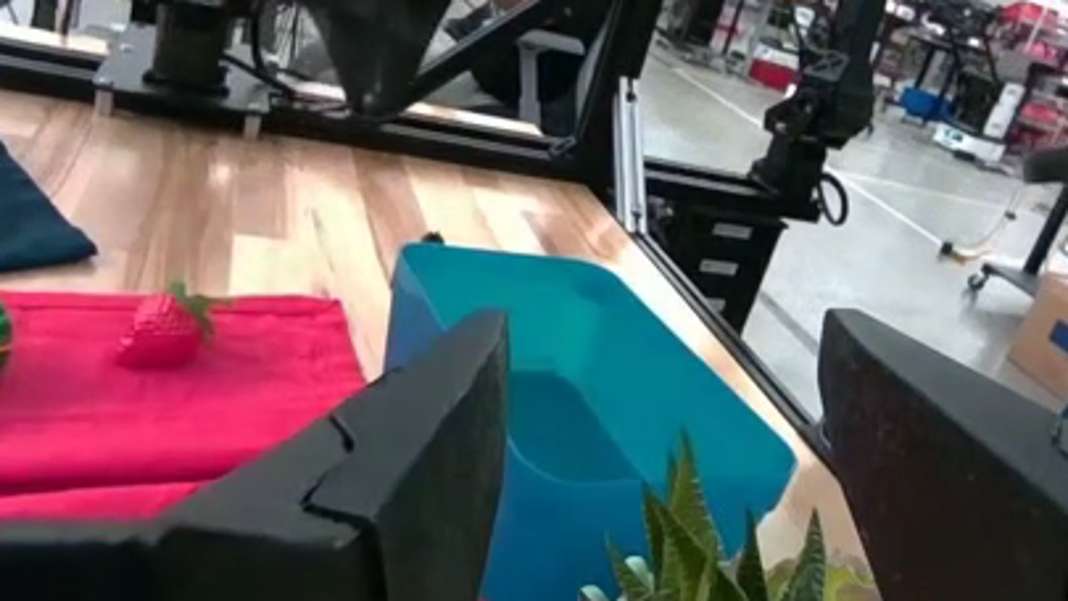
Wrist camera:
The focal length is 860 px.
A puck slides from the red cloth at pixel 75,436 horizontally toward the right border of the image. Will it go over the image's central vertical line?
Yes.
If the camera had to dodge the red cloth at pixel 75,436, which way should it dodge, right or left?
Right.
